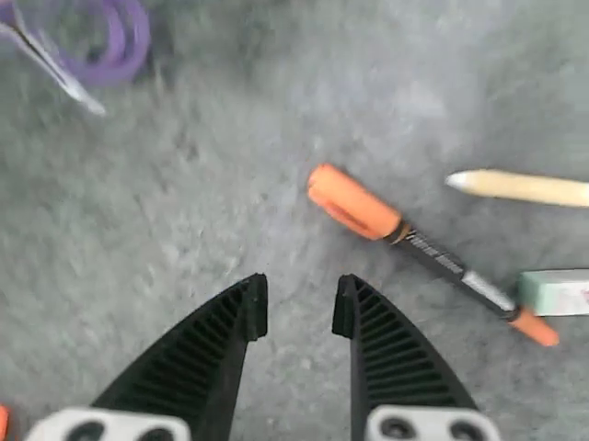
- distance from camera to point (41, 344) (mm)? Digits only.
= 182
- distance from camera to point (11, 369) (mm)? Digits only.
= 183
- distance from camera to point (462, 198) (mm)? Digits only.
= 185
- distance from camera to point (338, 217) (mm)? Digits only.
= 176
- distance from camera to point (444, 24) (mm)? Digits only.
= 172
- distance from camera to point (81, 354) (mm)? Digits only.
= 185
